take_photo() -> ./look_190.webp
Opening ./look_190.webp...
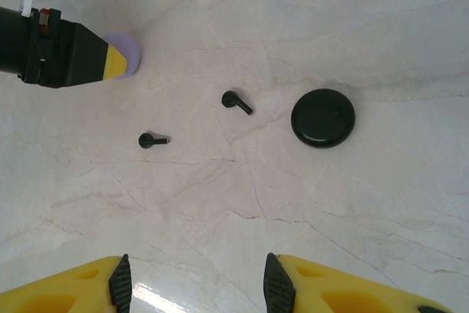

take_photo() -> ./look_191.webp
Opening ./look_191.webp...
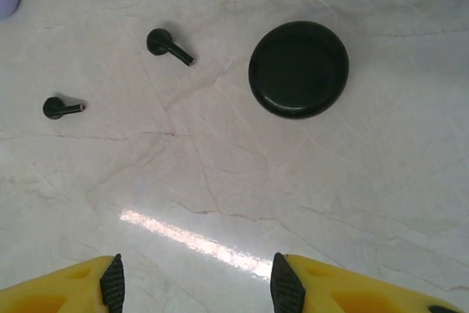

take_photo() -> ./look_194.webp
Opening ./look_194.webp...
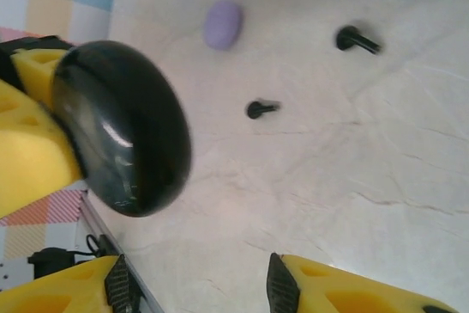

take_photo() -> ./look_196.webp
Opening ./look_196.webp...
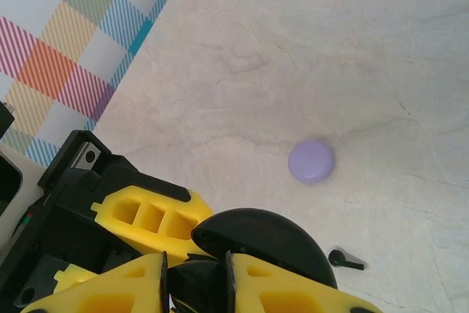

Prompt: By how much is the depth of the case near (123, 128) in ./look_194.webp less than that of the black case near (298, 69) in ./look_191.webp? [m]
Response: 0.092

